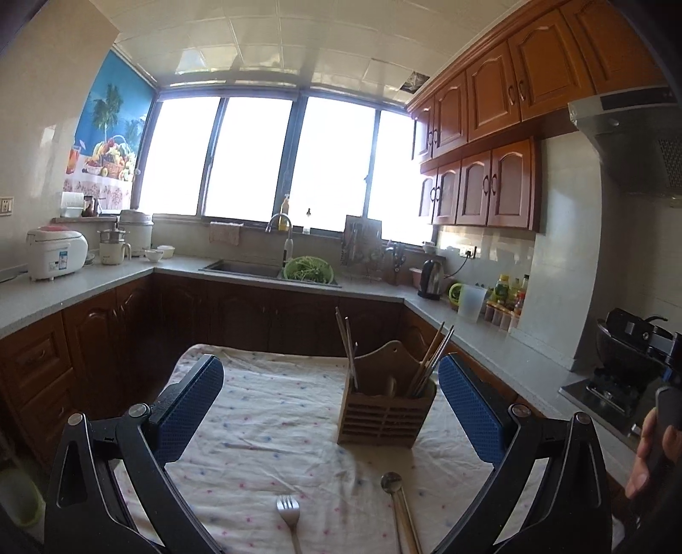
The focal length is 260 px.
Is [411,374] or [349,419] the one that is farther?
[411,374]

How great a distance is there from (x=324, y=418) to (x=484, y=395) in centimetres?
44.9

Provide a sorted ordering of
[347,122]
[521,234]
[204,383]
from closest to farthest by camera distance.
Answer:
1. [204,383]
2. [521,234]
3. [347,122]

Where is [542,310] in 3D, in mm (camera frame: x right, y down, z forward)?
(833, 119, 767)

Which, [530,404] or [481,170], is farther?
[481,170]

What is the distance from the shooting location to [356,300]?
138.3 cm

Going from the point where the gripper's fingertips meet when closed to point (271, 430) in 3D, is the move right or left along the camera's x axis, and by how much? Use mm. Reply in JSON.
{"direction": "left", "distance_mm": 98}

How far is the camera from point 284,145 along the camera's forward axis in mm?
1876

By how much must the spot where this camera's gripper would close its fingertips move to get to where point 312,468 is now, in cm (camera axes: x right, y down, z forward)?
(-2.3, 25.3, 19.7)

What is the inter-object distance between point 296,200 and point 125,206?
1.469 metres

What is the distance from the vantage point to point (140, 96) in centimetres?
132.2

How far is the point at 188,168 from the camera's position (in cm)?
181.4

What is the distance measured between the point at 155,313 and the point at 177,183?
3.844 feet

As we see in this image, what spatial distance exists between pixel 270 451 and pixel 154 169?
2.343 meters

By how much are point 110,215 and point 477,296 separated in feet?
7.870

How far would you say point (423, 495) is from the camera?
0.905ft

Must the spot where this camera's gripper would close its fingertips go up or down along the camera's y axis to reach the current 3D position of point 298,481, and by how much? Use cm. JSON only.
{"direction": "down", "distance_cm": 25.5}

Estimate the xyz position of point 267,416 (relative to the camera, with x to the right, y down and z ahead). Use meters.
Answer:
(-0.113, 0.254, 0.434)

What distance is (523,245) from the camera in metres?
1.122

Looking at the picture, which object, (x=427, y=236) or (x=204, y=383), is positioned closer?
(x=204, y=383)

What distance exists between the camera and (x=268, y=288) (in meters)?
1.323

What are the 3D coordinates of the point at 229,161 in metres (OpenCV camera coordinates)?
(-0.798, -0.956, 1.867)

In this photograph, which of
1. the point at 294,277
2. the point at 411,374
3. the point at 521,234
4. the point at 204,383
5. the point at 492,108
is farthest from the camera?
the point at 294,277

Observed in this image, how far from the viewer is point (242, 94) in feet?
5.625

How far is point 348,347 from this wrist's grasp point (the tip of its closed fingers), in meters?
0.279

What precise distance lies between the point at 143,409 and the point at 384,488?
1.243 feet

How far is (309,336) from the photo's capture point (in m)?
1.399
